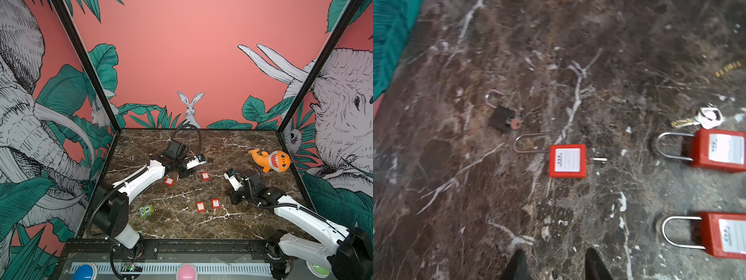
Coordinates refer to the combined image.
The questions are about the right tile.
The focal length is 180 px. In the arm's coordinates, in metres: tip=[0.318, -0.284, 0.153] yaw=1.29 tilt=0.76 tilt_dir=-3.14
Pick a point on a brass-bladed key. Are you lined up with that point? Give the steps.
Brass-bladed key: pixel (727, 68)
Spot straight below the gripper: (581, 227)
Error right in the picture ≈ 0.187 m
Error up in the picture ≈ 0.176 m
Picture right, in the arm's axes = (cos(yaw), sin(yaw)) = (cos(1.29), sin(1.29)) = (0.277, 0.961)
Picture up, in the arm's axes = (-sin(yaw), cos(yaw)) = (-0.961, 0.277)
Move = error right × picture right + error up × picture up = 0.187 × (0.277, 0.961) + 0.176 × (-0.961, 0.277) = (-0.117, 0.228) m
New position = tip + move = (0.318, -0.284) + (-0.117, 0.228) = (0.201, -0.056) m
Distance to move = √((-0.117)² + 0.228²) = 0.256 m
Lined up (within 0.02 m)? 0.256 ≥ 0.02, so no
